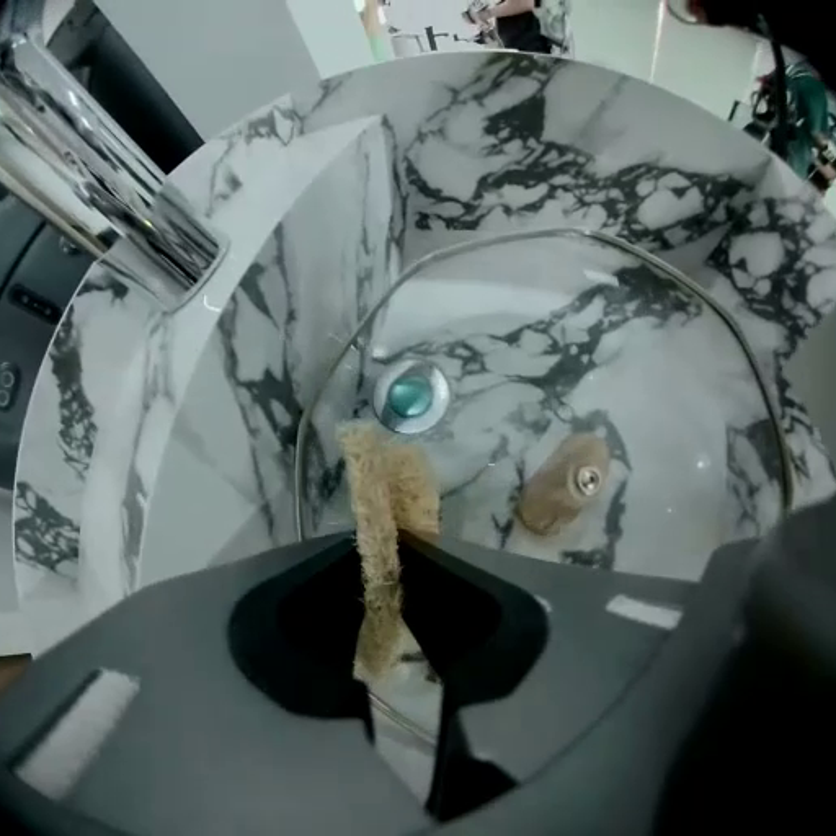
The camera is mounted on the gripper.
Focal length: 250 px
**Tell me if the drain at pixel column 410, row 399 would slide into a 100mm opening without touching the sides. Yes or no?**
Yes.

